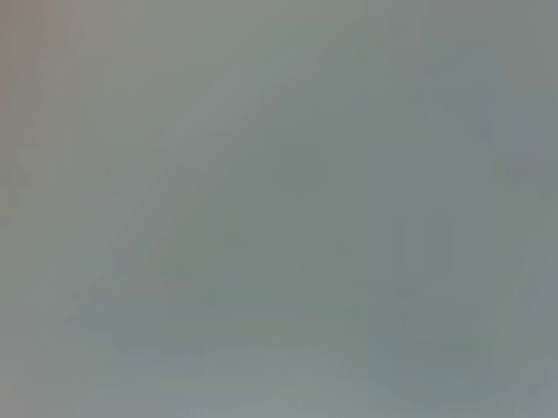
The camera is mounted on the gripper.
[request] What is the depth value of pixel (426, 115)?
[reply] ~253 millimeters.
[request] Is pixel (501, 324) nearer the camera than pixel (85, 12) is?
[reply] Yes.
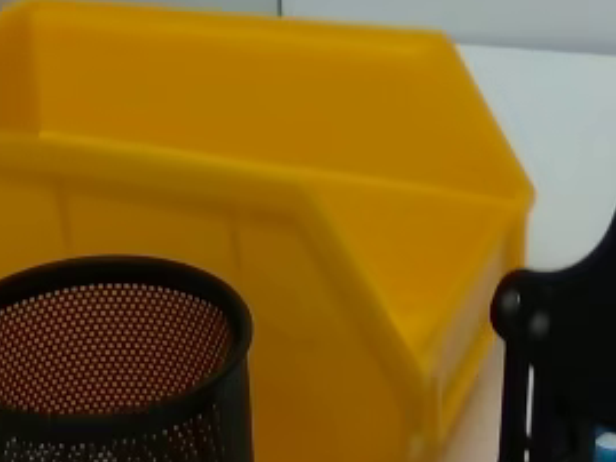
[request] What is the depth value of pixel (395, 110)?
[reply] ~529 millimeters.
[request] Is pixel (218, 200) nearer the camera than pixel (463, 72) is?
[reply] Yes.
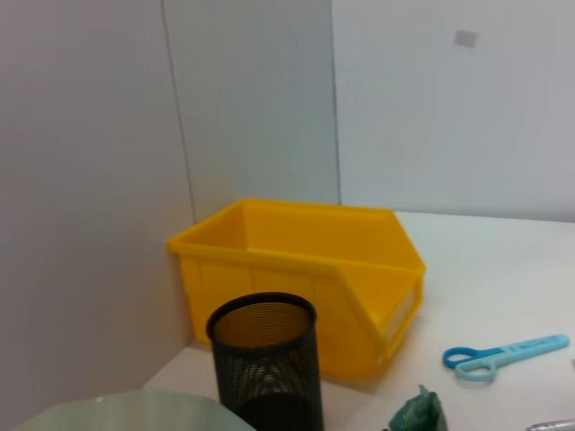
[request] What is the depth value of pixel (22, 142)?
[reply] ~379 millimeters.
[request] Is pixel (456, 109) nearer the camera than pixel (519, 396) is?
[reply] No.
